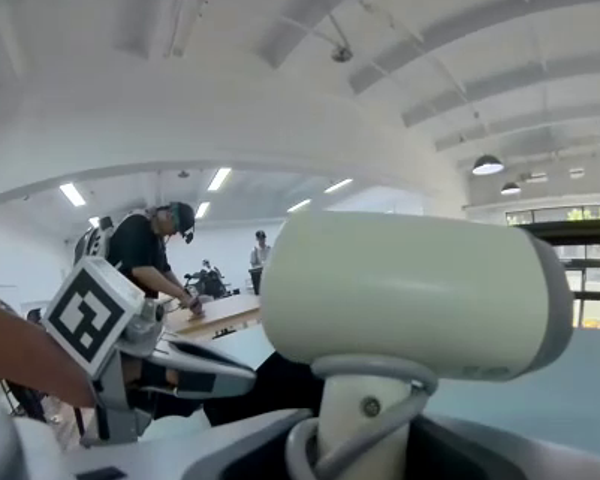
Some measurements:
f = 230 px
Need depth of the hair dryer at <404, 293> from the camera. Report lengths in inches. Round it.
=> 3 inches.
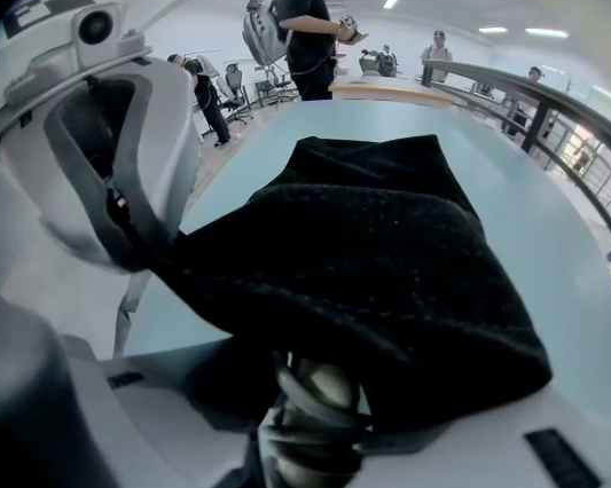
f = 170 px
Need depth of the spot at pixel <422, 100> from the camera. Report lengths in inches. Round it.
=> 29 inches.
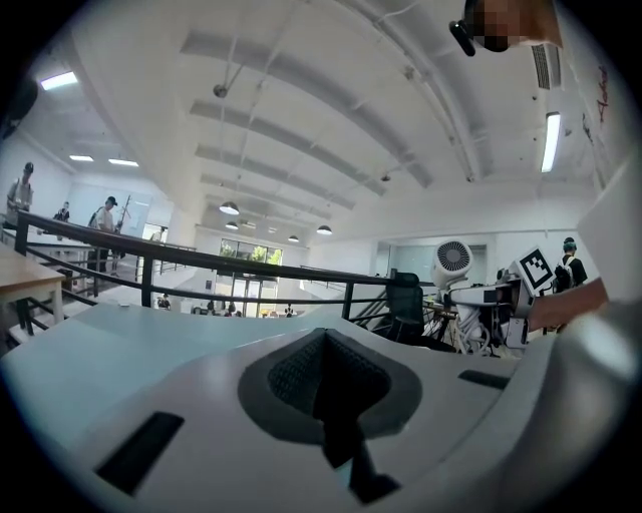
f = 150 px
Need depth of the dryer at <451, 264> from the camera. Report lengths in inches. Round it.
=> 9 inches.
